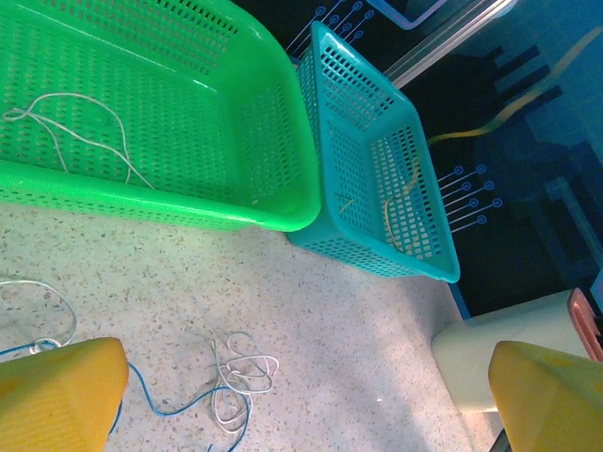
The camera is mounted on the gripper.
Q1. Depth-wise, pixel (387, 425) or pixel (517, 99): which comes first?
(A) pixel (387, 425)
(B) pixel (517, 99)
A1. A

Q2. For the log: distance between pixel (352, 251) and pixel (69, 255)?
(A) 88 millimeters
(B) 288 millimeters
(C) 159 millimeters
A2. B

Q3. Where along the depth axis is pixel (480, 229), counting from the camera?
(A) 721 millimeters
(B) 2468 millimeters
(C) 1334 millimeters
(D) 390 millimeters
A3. A

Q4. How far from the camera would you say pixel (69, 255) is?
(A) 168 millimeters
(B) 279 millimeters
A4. B

